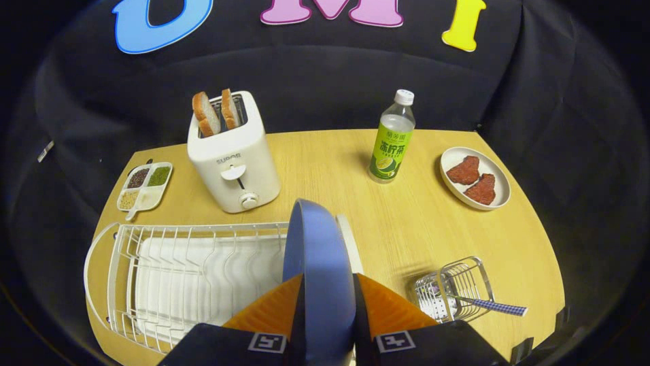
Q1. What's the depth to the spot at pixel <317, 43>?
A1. Around 42 cm.

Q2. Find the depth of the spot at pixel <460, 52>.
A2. Around 47 cm.

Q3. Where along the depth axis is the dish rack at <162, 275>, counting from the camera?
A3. Around 28 cm.

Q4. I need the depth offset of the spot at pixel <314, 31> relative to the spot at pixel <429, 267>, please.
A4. Around 7 cm.

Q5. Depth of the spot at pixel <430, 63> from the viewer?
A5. Around 50 cm.

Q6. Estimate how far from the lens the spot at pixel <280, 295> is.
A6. Around 11 cm.

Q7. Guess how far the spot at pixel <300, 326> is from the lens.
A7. Around 8 cm.

